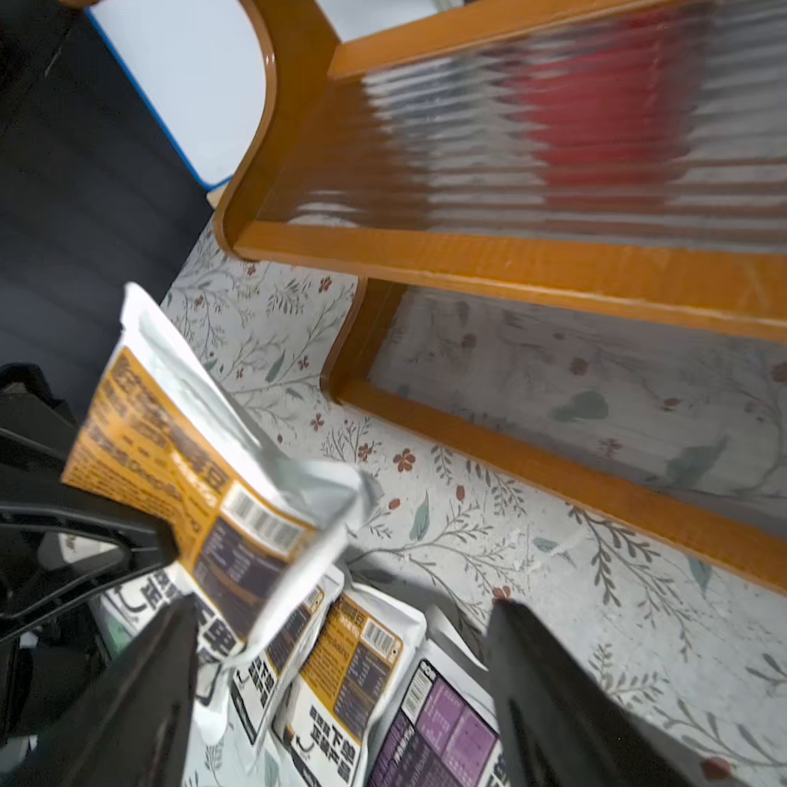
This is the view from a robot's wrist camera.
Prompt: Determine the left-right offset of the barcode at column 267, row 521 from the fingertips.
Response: Probably 2.1 cm to the left.

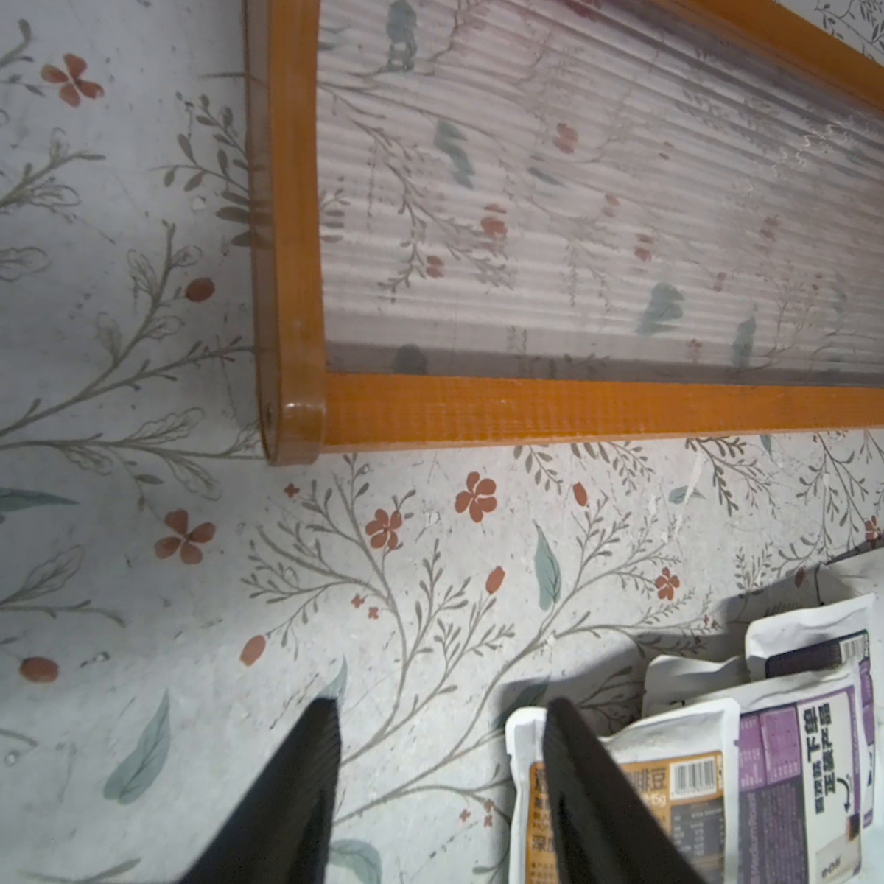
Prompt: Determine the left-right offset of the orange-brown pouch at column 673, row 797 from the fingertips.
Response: Probably 8.5 cm to the right.

